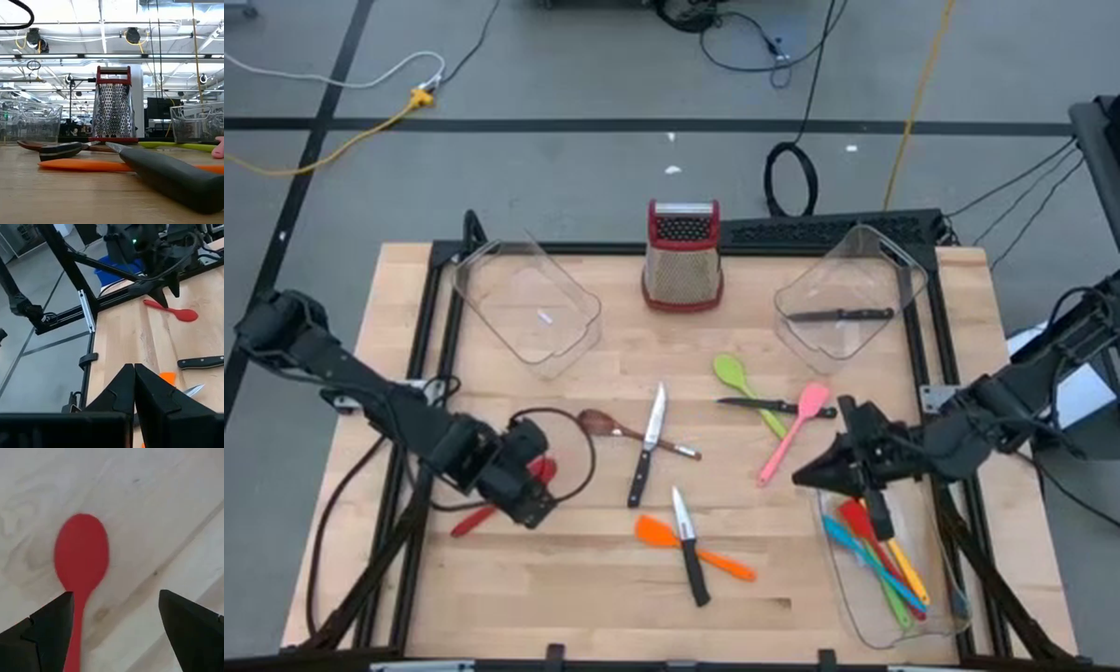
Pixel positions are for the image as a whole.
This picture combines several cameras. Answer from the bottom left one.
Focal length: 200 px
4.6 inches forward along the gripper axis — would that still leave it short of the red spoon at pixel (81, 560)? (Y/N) N.
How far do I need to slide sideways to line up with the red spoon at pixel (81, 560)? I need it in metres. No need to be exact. Left by 0.02 metres.
